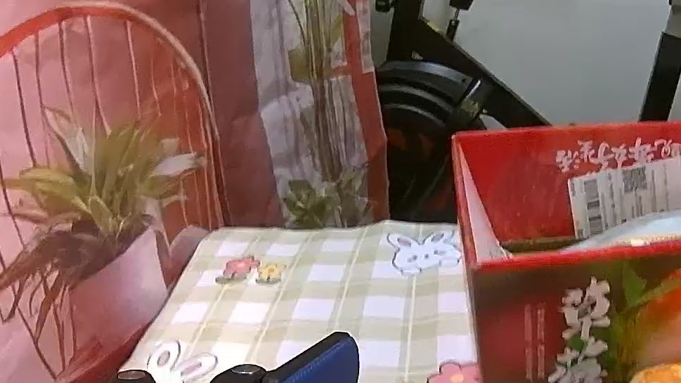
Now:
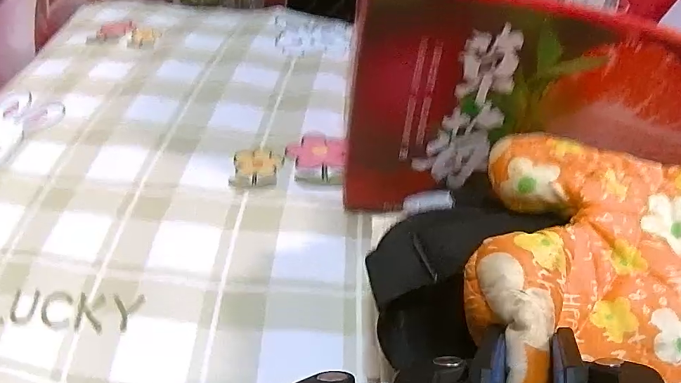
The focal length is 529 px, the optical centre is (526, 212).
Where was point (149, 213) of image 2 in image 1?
out of view
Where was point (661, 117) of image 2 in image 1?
out of view
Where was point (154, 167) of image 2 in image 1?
out of view
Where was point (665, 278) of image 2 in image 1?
out of view
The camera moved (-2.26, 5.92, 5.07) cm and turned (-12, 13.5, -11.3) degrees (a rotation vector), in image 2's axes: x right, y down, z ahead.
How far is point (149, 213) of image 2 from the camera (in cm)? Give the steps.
In image 1: out of view, so can't triangulate
Depth by eye ≈ 22.1 cm
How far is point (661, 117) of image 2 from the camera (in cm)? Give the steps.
In image 1: out of view, so can't triangulate
Depth by eye ≈ 27.8 cm
